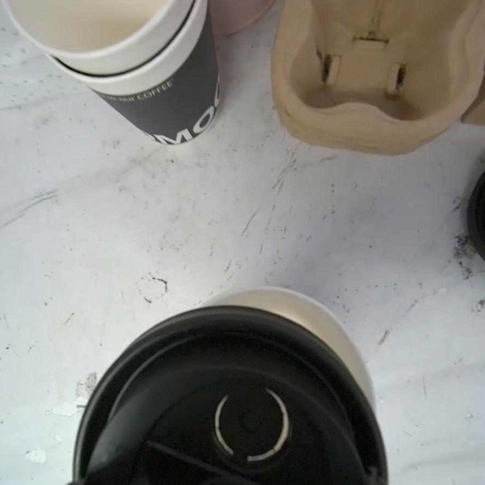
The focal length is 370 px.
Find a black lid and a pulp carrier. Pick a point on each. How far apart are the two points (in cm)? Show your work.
Black lid: pixel (230, 420), depth ≈ 9.0 cm
Pulp carrier: pixel (376, 71), depth ≈ 22.9 cm
Difference in the image plane ≈ 18.5 cm
Depth difference = 22.9 − 9.0 = 13.9 cm
Straight-line distance = √(difference in the image plane² + depth difference²) = √(18.5² + 13.9²) = 23.1 cm
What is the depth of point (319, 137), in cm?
20.2
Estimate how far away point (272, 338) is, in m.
0.096
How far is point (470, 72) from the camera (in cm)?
18.0
